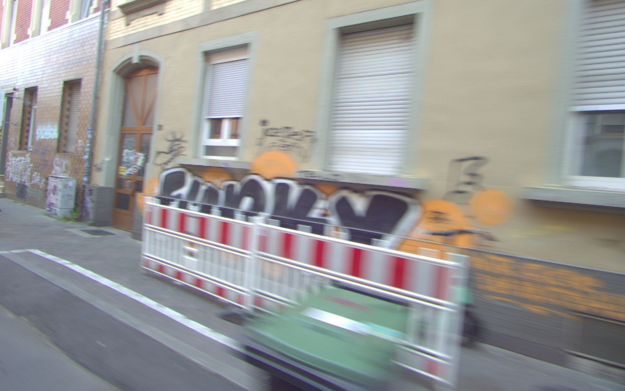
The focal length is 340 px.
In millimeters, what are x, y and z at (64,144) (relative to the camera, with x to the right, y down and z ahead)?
(-7325, -1453, 10104)

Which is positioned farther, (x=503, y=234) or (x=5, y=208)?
(x=5, y=208)

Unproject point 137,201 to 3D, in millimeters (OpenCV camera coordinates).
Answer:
(-3770, 121, 7378)

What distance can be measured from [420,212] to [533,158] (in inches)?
51.9

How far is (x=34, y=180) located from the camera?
10.7m

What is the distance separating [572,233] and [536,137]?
3.33ft

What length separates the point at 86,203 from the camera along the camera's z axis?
8.59m

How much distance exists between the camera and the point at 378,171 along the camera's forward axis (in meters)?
4.87

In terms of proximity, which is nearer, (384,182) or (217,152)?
(384,182)

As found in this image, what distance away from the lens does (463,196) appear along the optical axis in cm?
405

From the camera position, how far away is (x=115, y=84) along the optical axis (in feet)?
28.1

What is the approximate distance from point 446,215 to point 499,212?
561mm

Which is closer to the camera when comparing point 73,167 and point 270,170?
point 270,170

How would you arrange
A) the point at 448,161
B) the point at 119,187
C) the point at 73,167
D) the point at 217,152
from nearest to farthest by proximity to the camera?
the point at 448,161, the point at 217,152, the point at 119,187, the point at 73,167

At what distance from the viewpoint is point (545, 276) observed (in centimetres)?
348

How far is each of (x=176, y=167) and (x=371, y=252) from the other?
5257 millimetres

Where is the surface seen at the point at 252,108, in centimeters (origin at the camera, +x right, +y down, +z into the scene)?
(-102, -144, 592)

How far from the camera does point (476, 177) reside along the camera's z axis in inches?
157

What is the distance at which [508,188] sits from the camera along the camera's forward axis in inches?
151

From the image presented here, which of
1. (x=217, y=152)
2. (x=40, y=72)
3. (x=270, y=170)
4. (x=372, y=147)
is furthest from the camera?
(x=40, y=72)

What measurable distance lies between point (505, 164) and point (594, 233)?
1031 millimetres

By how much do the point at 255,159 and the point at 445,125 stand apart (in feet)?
10.0

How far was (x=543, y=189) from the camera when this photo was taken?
351 cm
